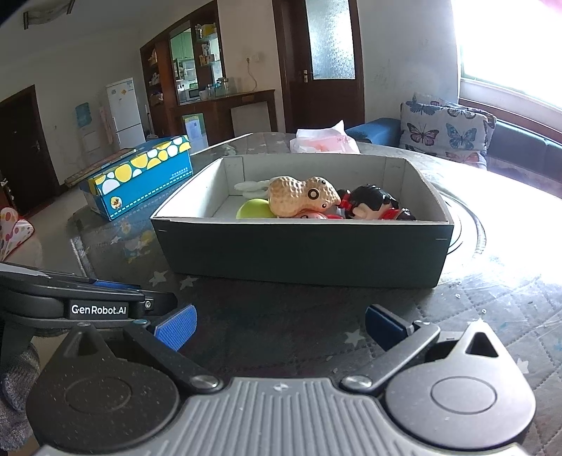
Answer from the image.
* **closest between point (111, 317) and the pink-and-white plastic bag at (325, 140):** Point (111, 317)
* **point (300, 51) z distance from camera:** 2150 mm
* **deeper object, point (199, 142) vs point (469, 62):** Point (199, 142)
* **estimated 3D distance, point (300, 51) to the pink-and-white plastic bag at (325, 140):** 2458 mm
* **depth at point (397, 169):** 337 mm
